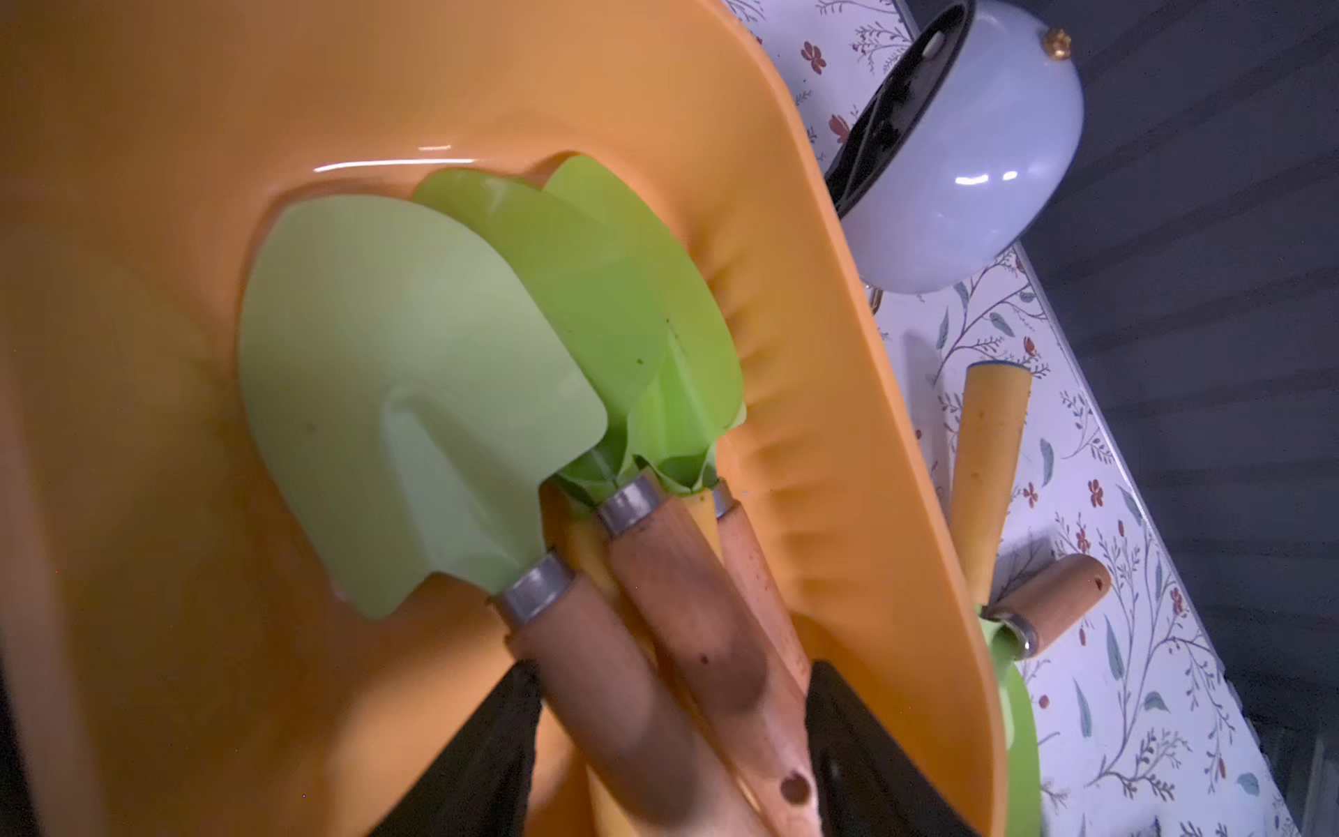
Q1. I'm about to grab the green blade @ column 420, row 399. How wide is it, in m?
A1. 0.070 m.

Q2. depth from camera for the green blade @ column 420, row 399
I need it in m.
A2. 0.106 m.

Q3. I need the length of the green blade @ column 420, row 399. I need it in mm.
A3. 102 mm.

